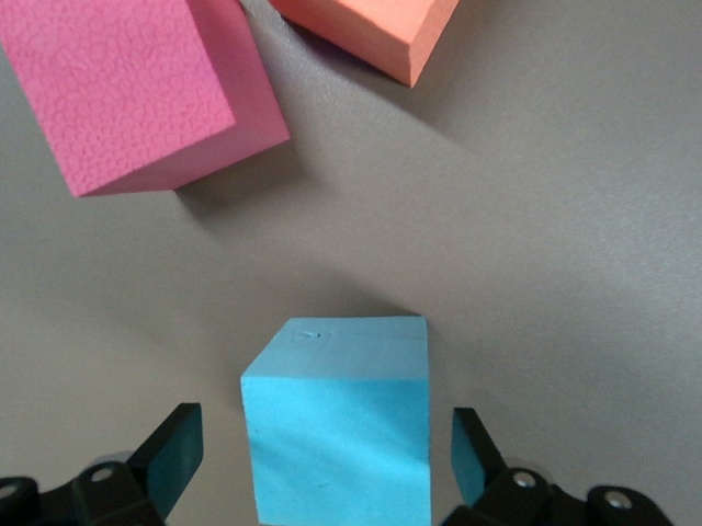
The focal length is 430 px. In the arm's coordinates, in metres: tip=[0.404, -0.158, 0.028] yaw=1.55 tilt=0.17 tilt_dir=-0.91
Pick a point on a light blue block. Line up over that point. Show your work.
Light blue block: at (335, 429)
Where the gripper would land: (327, 428)
Error right in the picture ≈ 0.008 m
Error up in the picture ≈ 0.016 m
Picture right, in the arm's axes = (cos(yaw), sin(yaw)) = (cos(1.55), sin(1.55)) = (0.021, 1.000)
Picture up, in the arm's axes = (-sin(yaw), cos(yaw)) = (-1.000, 0.021)
Move = error right · picture right + error up · picture up = 0.008 · (0.021, 1.000) + 0.016 · (-1.000, 0.021) = (-0.016, 0.008) m
New position = tip + move = (0.404, -0.158) + (-0.016, 0.008) = (0.388, -0.150) m
Length of the move = √((-0.016)² + 0.008²) = 0.018 m
Already lined up (within 0.02 m)? 0.018 < 0.02, so yes
